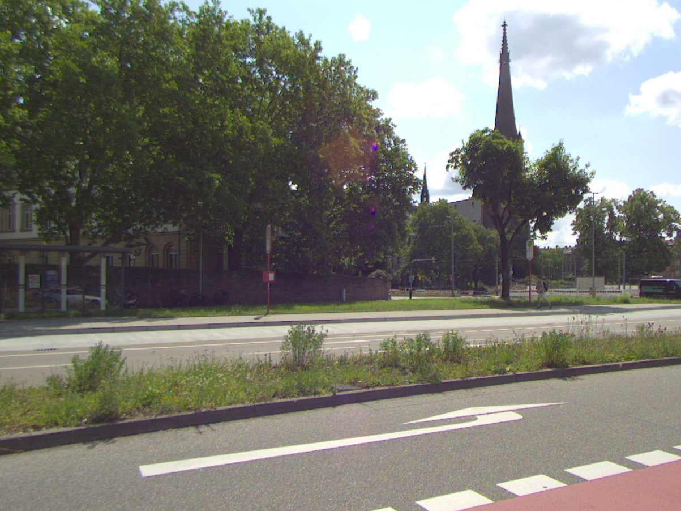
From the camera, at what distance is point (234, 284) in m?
38.6

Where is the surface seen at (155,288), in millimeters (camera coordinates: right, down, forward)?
(-10845, 1852, 33533)

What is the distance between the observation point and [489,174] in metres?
35.0

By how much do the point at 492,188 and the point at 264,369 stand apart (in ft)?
98.4

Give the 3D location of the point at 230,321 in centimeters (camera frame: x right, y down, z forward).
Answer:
(-385, 223, 1977)

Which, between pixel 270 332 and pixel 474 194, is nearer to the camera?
pixel 270 332

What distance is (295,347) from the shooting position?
8.11 m

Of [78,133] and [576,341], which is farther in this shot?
[78,133]

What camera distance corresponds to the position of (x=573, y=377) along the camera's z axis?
7.90 m

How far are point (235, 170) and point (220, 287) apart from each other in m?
8.15

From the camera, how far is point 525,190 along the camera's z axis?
33.9 metres

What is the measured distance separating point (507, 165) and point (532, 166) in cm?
161

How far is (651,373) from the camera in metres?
8.41

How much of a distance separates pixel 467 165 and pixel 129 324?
85.5ft

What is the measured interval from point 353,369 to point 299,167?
1154 inches

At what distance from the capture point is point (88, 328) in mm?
17731

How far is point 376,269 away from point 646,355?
182 ft

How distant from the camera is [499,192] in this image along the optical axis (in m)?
35.2

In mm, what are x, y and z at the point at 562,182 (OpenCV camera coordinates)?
(13907, -4362, 34234)

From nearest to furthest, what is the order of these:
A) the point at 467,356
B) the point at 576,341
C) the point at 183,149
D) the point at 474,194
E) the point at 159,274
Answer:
the point at 467,356, the point at 576,341, the point at 183,149, the point at 159,274, the point at 474,194

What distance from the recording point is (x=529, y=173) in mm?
35079

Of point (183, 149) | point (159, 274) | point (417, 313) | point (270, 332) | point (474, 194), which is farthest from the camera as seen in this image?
point (474, 194)

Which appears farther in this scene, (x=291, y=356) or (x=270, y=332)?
(x=270, y=332)
